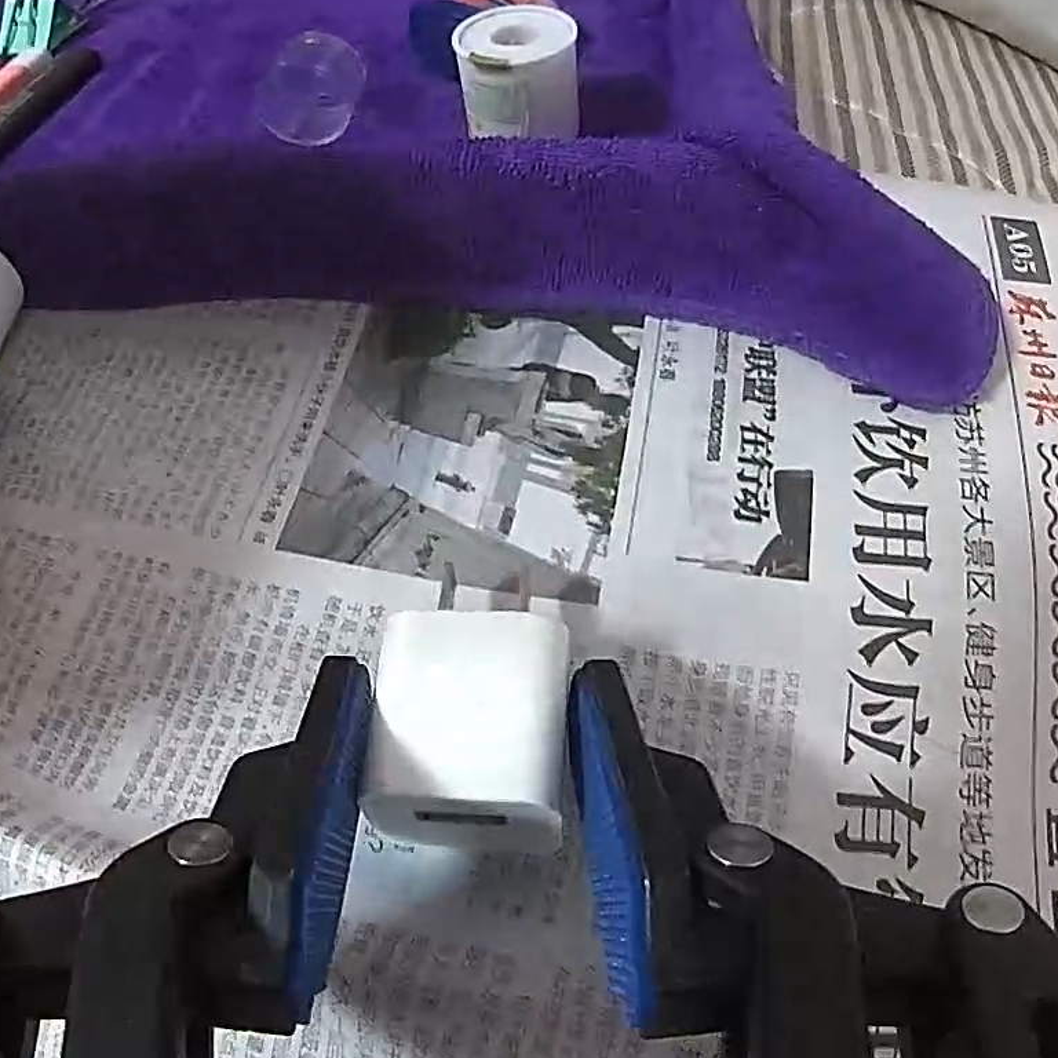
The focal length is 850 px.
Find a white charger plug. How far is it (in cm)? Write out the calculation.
Position in the image: (464, 726)
Edge pixels: (372, 725), (566, 735)
Apparent size = √((566 − 372)² + (735 − 725)²) = 194 px
Actual size ≈ 2.5 cm
Distance = focal length × actual size ÷ apparent size = 850 × 2.5 ÷ 194 = 11.0 cm
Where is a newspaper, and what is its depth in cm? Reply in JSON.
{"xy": [799, 634], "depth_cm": 13.3}
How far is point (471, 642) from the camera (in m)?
0.11
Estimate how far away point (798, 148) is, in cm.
13.9
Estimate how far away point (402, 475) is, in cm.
16.2
